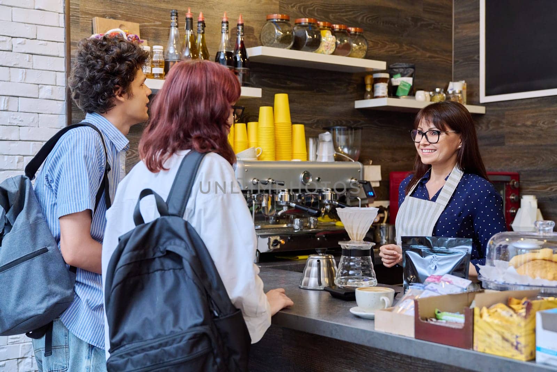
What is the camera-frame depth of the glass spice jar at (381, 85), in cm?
382.2
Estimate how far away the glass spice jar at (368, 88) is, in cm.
389.6
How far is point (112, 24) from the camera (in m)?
2.90
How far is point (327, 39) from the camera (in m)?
3.46
